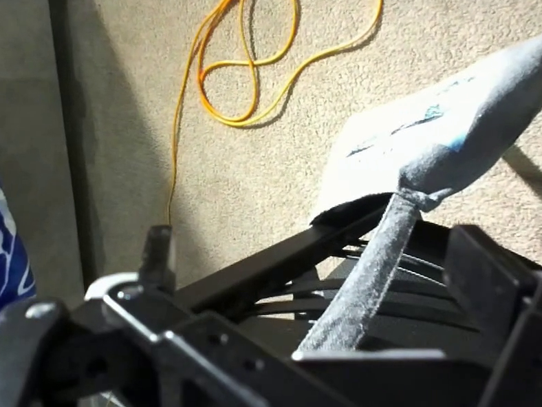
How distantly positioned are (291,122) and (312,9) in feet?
0.863

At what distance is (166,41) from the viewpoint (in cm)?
134.3

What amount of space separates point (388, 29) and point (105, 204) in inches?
42.64

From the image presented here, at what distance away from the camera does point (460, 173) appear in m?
0.501

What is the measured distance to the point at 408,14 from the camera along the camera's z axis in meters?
1.036

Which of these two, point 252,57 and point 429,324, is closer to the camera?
point 429,324

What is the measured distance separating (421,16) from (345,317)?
2.925 ft

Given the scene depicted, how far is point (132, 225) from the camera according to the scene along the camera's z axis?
1653 millimetres

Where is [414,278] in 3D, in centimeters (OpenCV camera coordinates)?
(11.6, 6.1, 42.9)

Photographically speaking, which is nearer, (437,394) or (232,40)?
(437,394)

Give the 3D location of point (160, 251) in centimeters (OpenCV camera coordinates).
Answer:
(-3.1, 1.3, 13.8)

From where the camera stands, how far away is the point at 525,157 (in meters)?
1.037

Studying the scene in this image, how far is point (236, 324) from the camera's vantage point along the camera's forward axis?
327 millimetres

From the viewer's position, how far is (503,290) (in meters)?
0.137

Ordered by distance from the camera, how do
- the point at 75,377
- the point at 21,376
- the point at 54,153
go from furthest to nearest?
the point at 54,153
the point at 75,377
the point at 21,376

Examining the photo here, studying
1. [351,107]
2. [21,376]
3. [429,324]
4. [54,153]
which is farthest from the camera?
[54,153]

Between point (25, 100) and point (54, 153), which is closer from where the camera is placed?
point (25, 100)

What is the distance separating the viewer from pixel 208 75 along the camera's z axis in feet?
4.292

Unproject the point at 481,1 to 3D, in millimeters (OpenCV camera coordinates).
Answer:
(386, -373, 973)

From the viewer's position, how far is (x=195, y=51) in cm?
130.1

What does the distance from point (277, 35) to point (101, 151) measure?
2.451ft

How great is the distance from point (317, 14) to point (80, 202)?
108.7 cm

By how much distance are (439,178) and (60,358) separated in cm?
43.8
